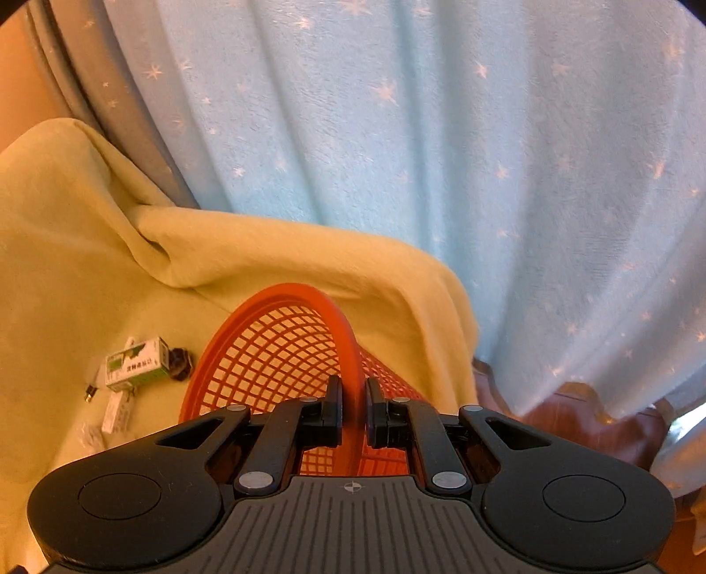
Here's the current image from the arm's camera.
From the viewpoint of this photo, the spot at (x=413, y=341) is 37.2 cm away.
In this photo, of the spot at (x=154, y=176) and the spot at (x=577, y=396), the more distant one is the spot at (x=577, y=396).
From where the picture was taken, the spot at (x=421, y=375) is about 40.2 cm away.
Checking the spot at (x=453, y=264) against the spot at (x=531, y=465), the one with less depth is the spot at (x=531, y=465).
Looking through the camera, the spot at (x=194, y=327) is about 52.0 cm away.
